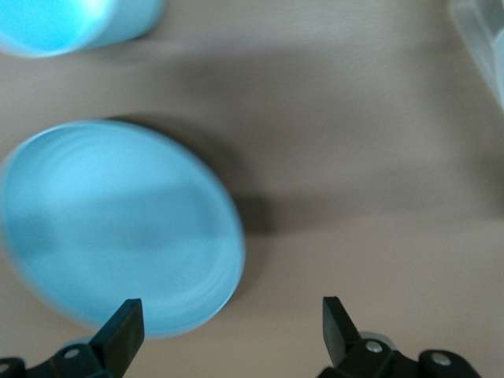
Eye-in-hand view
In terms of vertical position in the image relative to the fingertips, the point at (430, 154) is further up.
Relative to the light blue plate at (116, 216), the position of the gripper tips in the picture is lower.
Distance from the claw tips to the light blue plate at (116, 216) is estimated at 15.2 cm.
